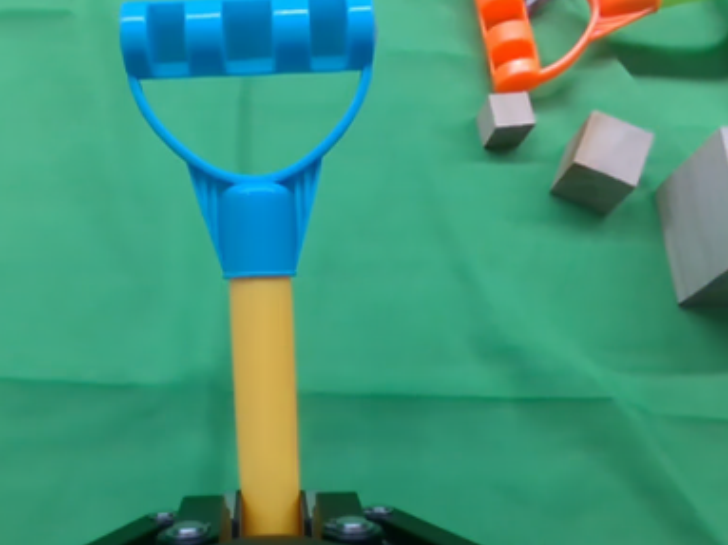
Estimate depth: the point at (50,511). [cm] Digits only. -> 33
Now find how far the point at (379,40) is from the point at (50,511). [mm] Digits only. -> 278
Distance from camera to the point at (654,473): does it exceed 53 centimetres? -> Nope.
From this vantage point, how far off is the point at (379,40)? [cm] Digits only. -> 45
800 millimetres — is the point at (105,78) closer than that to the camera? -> Yep.
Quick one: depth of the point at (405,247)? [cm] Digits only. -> 40
